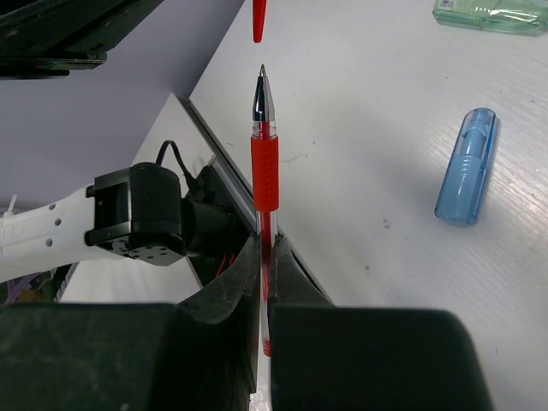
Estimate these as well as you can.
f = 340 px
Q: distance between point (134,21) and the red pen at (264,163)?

about 7 centimetres

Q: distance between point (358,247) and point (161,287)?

about 32 centimetres

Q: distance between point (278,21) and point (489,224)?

about 34 centimetres

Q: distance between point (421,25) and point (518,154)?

about 14 centimetres

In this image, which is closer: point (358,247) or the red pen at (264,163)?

the red pen at (264,163)

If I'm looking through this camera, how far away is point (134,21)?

about 12 centimetres

